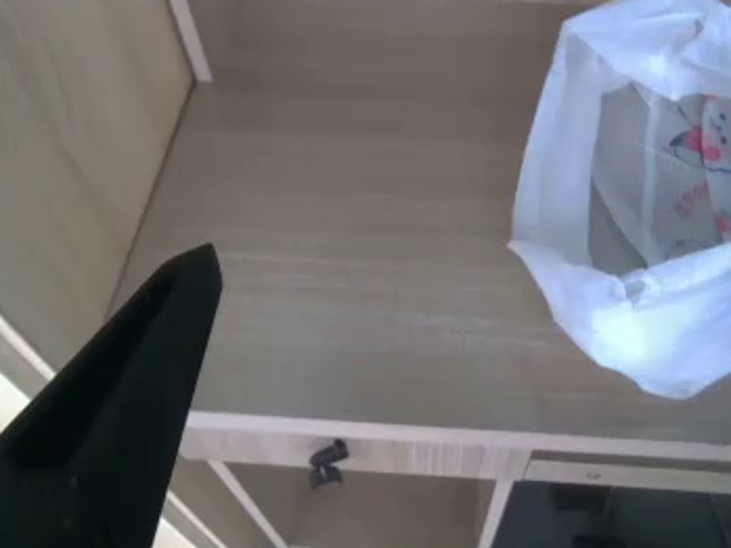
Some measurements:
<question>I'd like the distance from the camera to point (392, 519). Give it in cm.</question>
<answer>102.4</answer>
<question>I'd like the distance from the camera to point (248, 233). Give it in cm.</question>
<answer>56.7</answer>
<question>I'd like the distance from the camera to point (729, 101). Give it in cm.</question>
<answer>58.2</answer>
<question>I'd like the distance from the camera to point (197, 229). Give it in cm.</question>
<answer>57.2</answer>
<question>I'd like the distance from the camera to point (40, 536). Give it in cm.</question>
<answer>7.8</answer>
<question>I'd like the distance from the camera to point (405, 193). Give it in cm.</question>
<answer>58.4</answer>
